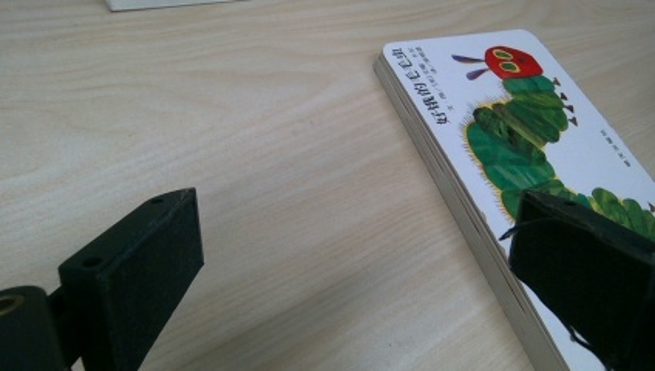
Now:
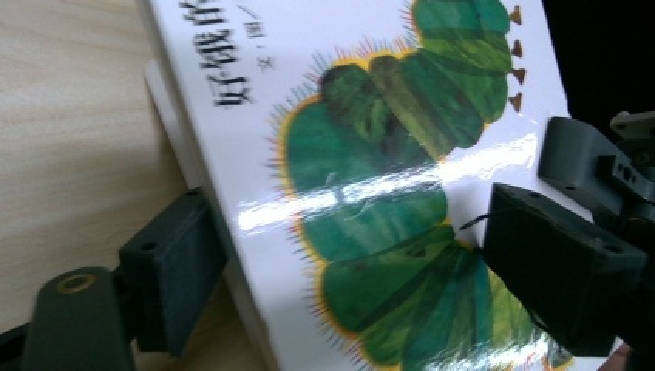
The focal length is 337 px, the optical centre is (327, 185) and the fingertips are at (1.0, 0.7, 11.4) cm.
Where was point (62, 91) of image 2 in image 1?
[342, 87]
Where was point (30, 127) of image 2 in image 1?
[336, 110]
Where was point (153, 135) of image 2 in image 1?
[386, 108]
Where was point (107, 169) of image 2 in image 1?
[375, 131]
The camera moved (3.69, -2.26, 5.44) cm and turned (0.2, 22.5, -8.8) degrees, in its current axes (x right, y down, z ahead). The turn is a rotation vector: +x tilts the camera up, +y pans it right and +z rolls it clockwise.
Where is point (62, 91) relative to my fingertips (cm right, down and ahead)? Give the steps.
Match in image 1: (342, 87)
Lens distortion: small
With the camera's turn undone = (342, 87) rotated by (-0.2, -22.5, 8.8) degrees = (221, 76)
Disparity in x = 221 - 62 = 159 px
Pixels from centre = 221 - 327 = -106 px
Depth = (focal length * move right - pixels from centre * move ahead) / disparity = (337 * 3.69 - (-106) * 5.44) / 159 = (1243.53 - (-576.64)) / 159 = 1820.17 / 159 = 11.4 cm
Right of the camera = (x - centre x) * depth / focal length = (62 - 327) * 11.4 / 337 = -9.0 cm
Down from the camera = (y - centre y) * depth / focal length = (91 - 185) * 11.4 / 337 = -3.2 cm
Offset = (right, down, depth) - fingertips = (-9.0, -3.2, 11.4) - (1.0, 0.7, 11.4) = (-10.0, -3.9, 0.0) cm
Between the fingers? no
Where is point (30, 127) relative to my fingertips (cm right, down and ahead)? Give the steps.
Match in image 1: (336, 110)
Lens distortion: small
With the camera's turn undone = (336, 110) rotated by (-0.2, -22.5, 8.8) degrees = (211, 98)
Disparity in x = 211 - 30 = 181 px
Pixels from centre = 211 - 327 = -116 px
Depth = (focal length * move right - pixels from centre * move ahead) / disparity = (337 * 3.69 - (-116) * 5.44) / 181 = (1243.53 - (-631.04)) / 181 = 1874.57 / 181 = 10.4 cm
Right of the camera = (x - centre x) * depth / focal length = (30 - 327) * 10.4 / 337 = -9.2 cm
Down from the camera = (y - centre y) * depth / focal length = (127 - 185) * 10.4 / 337 = -1.8 cm
Offset = (right, down, depth) - fingertips = (-9.2, -1.8, 10.4) - (1.0, 0.7, 11.4) = (-10.2, -2.5, -1.0) cm
Between the fingers? no
